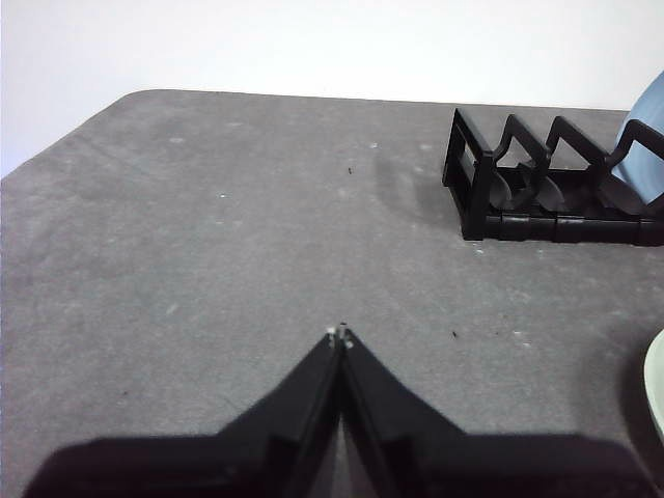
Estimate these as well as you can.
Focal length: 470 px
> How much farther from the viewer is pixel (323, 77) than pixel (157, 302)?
41.1 cm.
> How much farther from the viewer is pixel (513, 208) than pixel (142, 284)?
6.9 cm.
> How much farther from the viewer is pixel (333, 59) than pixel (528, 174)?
26.3 cm.
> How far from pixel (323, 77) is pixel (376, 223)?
The distance is about 40.0 cm.
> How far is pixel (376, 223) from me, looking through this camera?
42.0 cm from the camera.
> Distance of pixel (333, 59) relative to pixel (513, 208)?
Just about 43.2 cm.
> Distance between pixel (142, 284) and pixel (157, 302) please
I get 2.5 cm.
